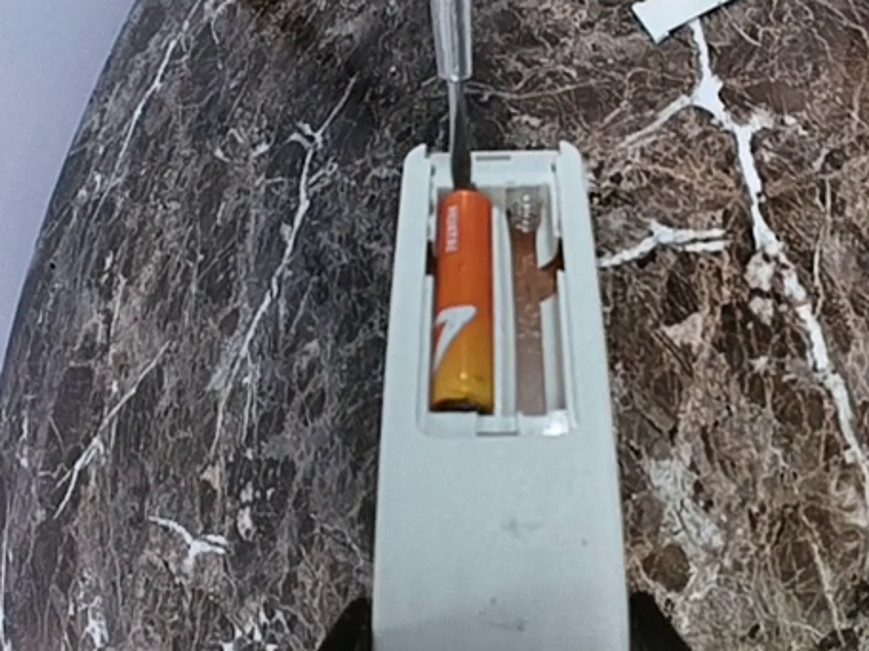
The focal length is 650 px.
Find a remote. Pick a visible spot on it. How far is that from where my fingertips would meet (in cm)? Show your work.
Where the fingertips would meet: at (503, 623), depth ≈ 9.2 cm
Remote: at (494, 581), depth ≈ 8.2 cm
Ahead = object depth - fingertip depth = 8.2 - 9.2 = -1.0 cm
Right of the fingertips ≈ -0.1 cm
Down from the fingertips ≈ -1.3 cm
Total distance = √(ahead² + right² + down²) = √((-1.0)² + (-0.1)² + (-1.3)²) = 1.6 cm
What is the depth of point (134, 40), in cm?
57.7
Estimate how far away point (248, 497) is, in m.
0.294
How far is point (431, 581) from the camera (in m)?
0.082
